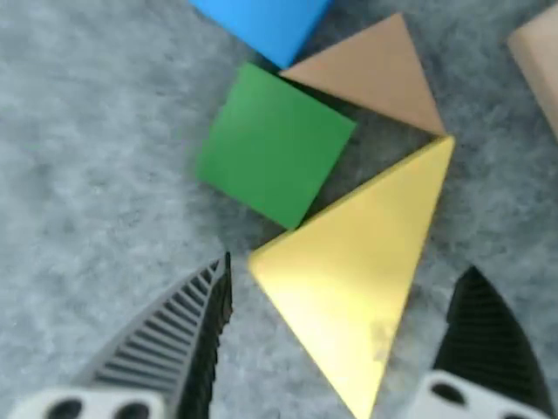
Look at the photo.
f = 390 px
Question: For this image, determine the depth of the yellow triangle located at <357, 289>. Answer in millimeters.
Answer: Depth: 117 mm.

Question: For this image, determine the depth of the green square located at <275, 144>. Answer in millimeters.
Answer: Depth: 110 mm.

Question: For this image, determine the depth of the small tan triangle located at <375, 78>. Answer in millimeters.
Answer: Depth: 104 mm.

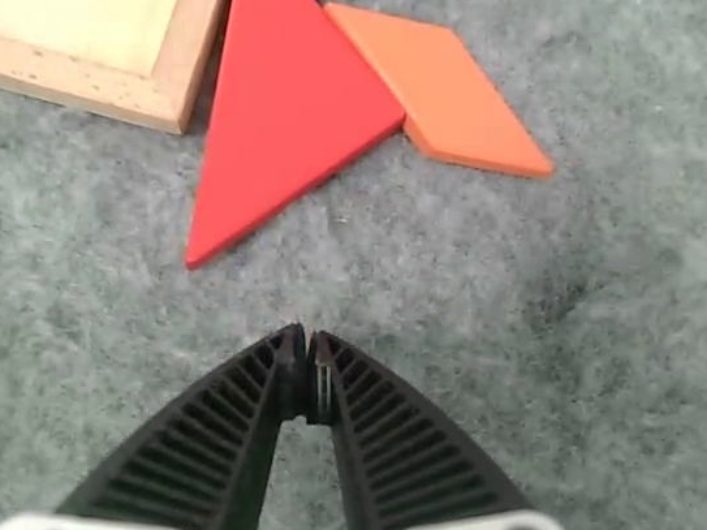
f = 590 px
Question: For this image, determine the depth of the red triangle located at <287, 95>. Answer in millimeters.
Answer: Depth: 148 mm.

Question: For this image, determine the depth of the orange parallelogram located at <442, 87>. Answer in millimeters.
Answer: Depth: 157 mm.

Question: For this image, determine the depth of point <141, 405>. Answer in millimeters.
Answer: Depth: 140 mm.

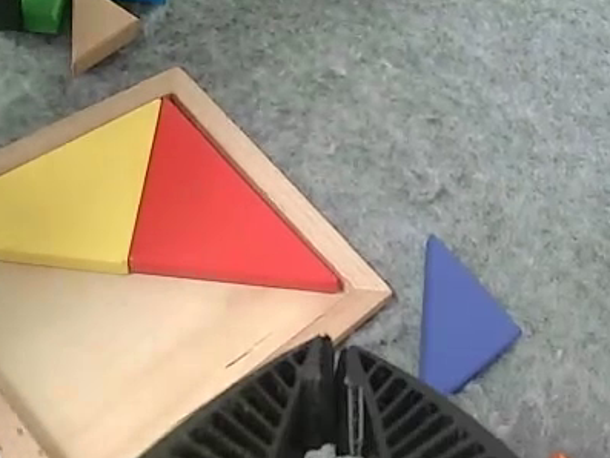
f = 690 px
Question: For this image, determine the depth of point <472, 225>. Answer in millimeters.
Answer: Depth: 263 mm.

Question: For this image, determine the depth of the dark blue triangle located at <458, 312>. Answer in millimeters.
Answer: Depth: 236 mm.

Question: For this image, determine the depth of point <185, 205>. Answer in millimeters.
Answer: Depth: 242 mm.

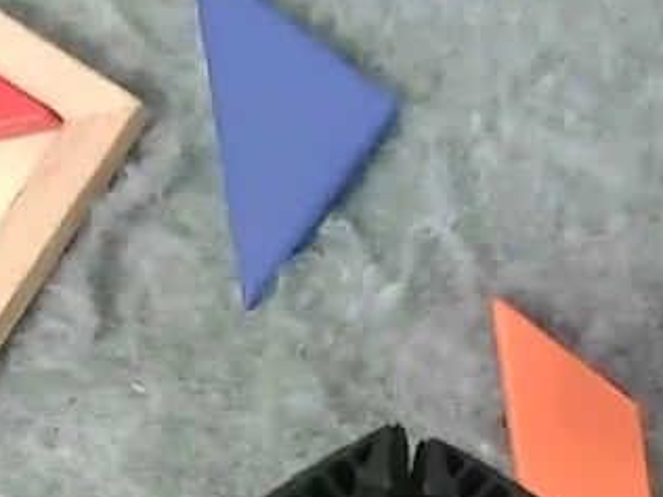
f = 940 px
Question: For this image, determine the depth of the orange parallelogram located at <575, 437>. Answer in millimeters.
Answer: Depth: 176 mm.

Question: For this image, determine the depth of point <578, 120>. Answer in millimeters.
Answer: Depth: 188 mm.

Question: For this image, determine the depth of point <326, 336>. Answer in millimeters.
Answer: Depth: 186 mm.

